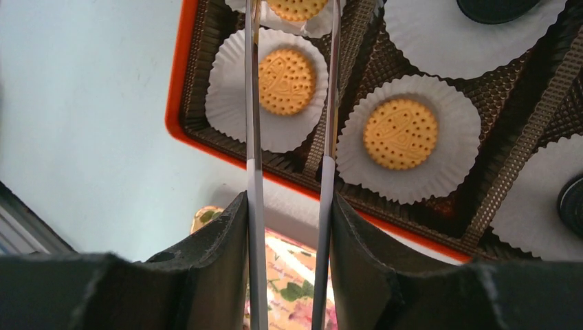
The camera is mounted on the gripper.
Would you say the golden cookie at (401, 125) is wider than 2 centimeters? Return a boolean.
True
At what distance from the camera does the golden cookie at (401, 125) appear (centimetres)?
19.3 centimeters.
